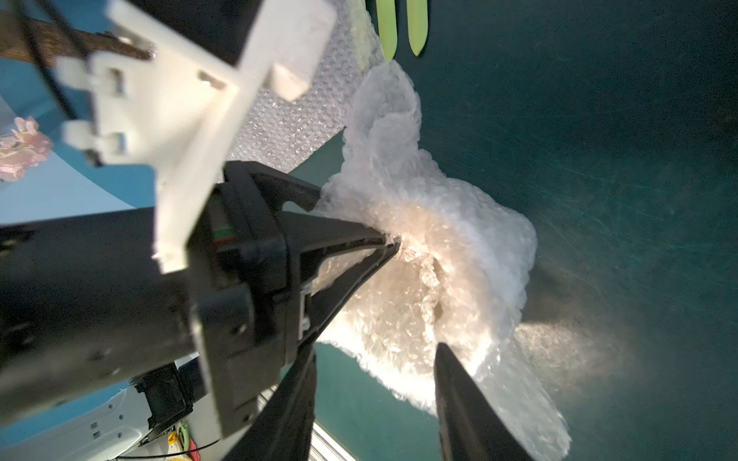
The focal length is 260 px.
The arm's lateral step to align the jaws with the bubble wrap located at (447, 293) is 1.4 inches to the right.
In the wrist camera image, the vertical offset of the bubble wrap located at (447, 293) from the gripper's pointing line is 0.3 inches up.
